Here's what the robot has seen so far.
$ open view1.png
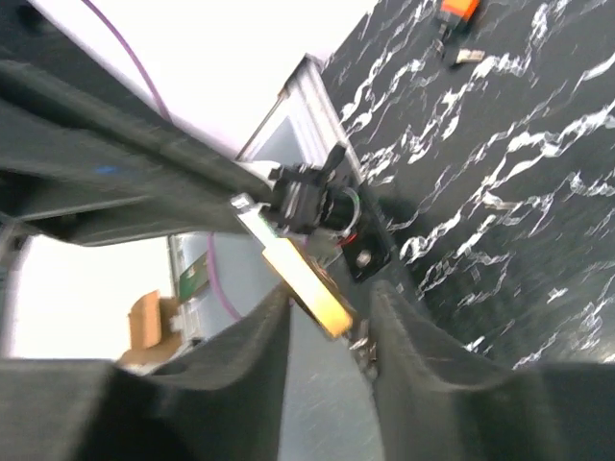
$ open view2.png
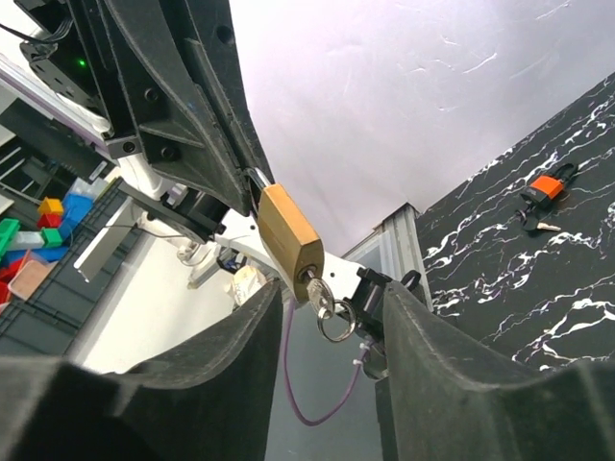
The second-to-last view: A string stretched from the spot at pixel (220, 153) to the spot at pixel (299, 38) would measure 25.6 in.
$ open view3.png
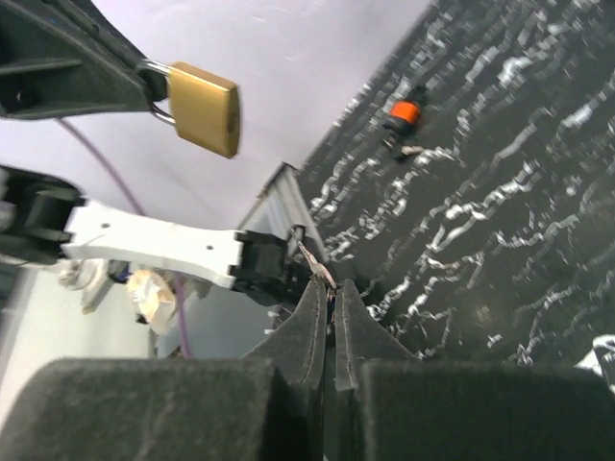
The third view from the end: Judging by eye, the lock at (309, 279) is 4.9 in from the camera.
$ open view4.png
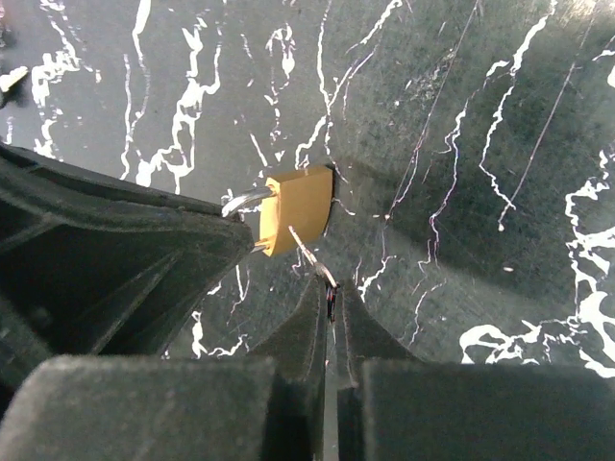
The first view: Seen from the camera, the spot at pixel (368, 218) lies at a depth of 22.1 in.
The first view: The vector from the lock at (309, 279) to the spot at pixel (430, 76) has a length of 18.9 in.
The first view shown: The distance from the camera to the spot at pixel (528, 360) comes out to 14.8 in.
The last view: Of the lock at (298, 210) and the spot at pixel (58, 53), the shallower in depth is the lock at (298, 210).
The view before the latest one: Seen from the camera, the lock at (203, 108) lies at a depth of 7.3 in.
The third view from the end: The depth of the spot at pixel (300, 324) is 35.9 in.
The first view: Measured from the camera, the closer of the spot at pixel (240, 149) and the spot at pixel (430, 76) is the spot at pixel (430, 76).
